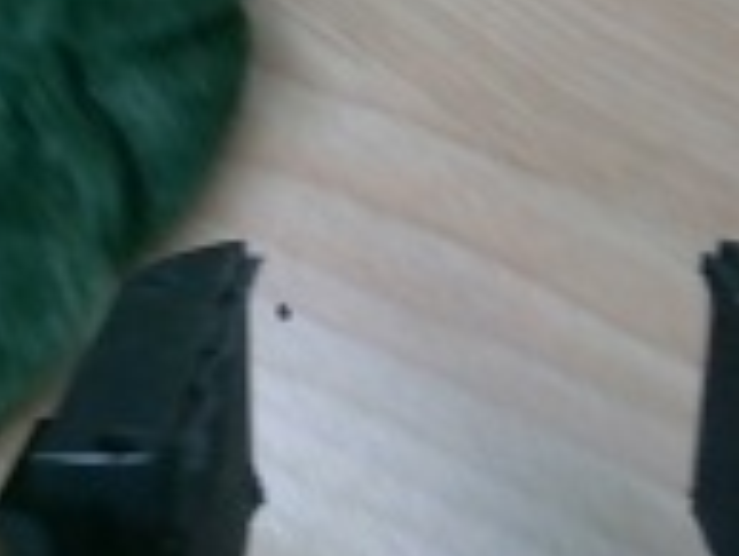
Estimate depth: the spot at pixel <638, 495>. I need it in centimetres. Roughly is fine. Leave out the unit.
14

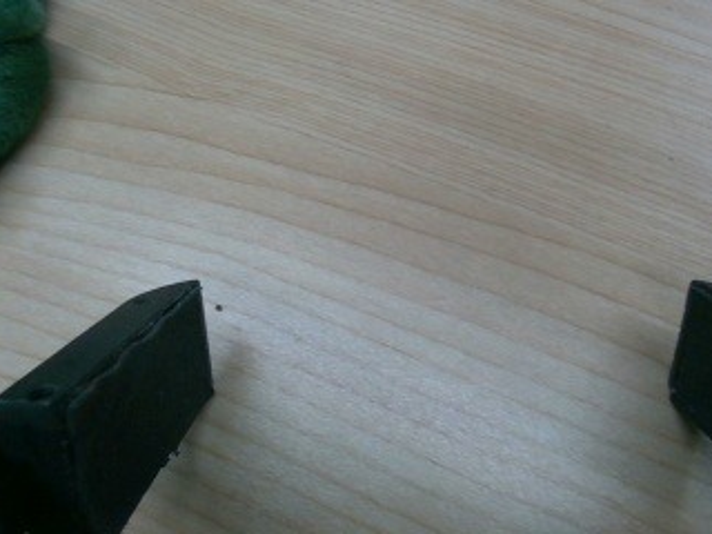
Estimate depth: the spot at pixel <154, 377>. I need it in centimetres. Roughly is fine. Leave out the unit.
7

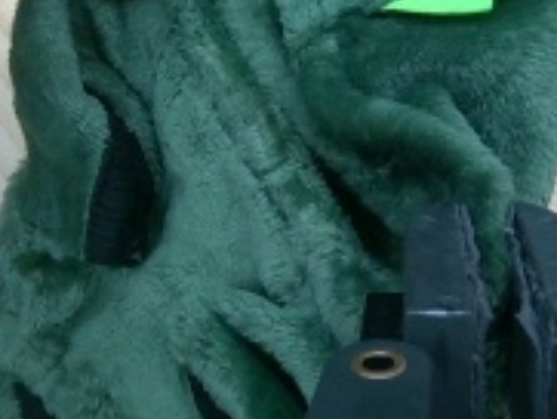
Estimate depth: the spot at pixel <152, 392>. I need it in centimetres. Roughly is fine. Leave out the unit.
15

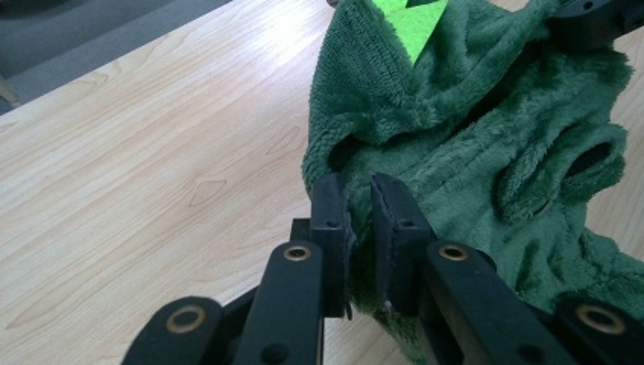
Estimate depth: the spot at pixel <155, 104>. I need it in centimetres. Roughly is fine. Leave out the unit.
29

